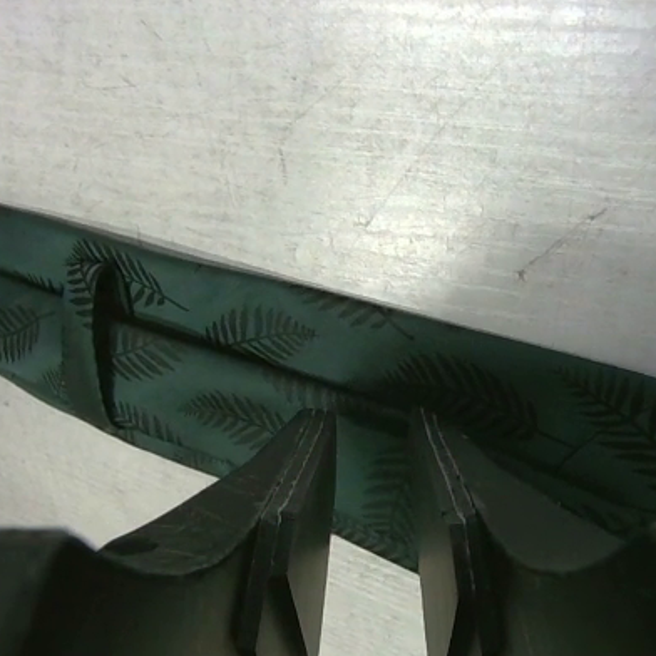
What is the remaining forward travel for the fingers to reach the dark green leaf-printed fabric necktie? Tell me briefly. -> The dark green leaf-printed fabric necktie is 22 millimetres ahead.
Hey, is the hand aimed at the dark green leaf-printed fabric necktie to within about 30 millimetres? Return a boolean. -> false
